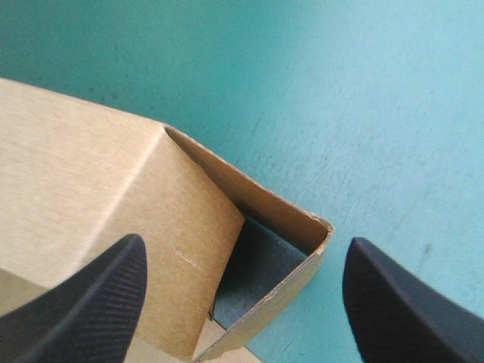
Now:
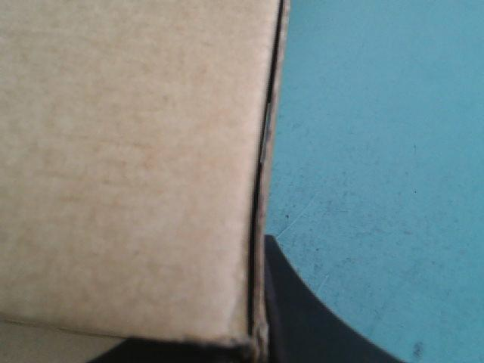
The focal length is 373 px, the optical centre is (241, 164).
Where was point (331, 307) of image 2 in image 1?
[360, 221]
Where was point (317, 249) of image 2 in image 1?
[349, 180]
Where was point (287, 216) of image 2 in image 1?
[326, 158]
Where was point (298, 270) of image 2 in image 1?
[335, 196]
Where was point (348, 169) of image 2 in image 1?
[374, 117]
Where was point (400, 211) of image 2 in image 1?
[417, 147]
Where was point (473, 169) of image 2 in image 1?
out of view
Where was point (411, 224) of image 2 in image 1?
[426, 156]
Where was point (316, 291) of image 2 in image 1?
[349, 210]
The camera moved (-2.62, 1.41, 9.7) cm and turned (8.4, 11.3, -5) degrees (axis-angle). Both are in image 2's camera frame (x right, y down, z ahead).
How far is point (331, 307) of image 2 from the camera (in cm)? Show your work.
Match in image 1: (360, 221)
Lens distortion: small
With the camera's turn undone = (360, 221) rotated by (-8.4, -11.3, 5) degrees = (278, 282)
Disparity in x = 278 - 331 = -53 px
Pixels from centre = 278 - 241 = 37 px
Depth = (focal length × move right - pixels from centre × move ahead) / disparity = (373 × (-2.62) - 37 × 9.7) / (-53) = (-977.26 - 358.9) / (-53) = -1336.16 / (-53) = 25.2 cm
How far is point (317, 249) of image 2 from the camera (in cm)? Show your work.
Match in image 1: (349, 180)
Lens distortion: small
With the camera's turn undone = (349, 180) rotated by (-8.4, -11.3, 5) degrees = (270, 240)
Disparity in x = 270 - 317 = -47 px
Pixels from centre = 270 - 241 = 29 px
Depth = (focal length × move right - pixels from centre × move ahead) / disparity = (373 × (-2.62) - 29 × 9.7) / (-47) = (-977.26 - 281.3) / (-47) = -1258.56 / (-47) = 26.8 cm
